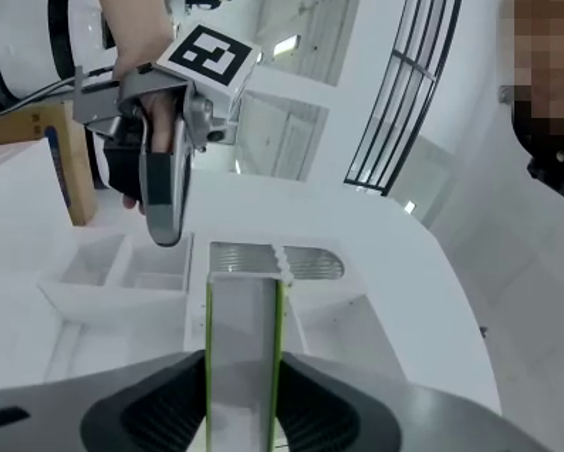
**Which is further off, the spot at (399,236) or the spot at (297,141)?**
The spot at (297,141).

**What's the distance to the spot at (91,121) from the camera position?**
5 inches.

**The spot at (321,330) is how far from the camera?**
34 inches.

**When you look at this picture and think about how far things are from the camera, which would you say is nearer, the spot at (257,303) or the spot at (122,353)?**
The spot at (257,303).

**distance the spot at (321,330) and the spot at (91,121)**
39 inches.

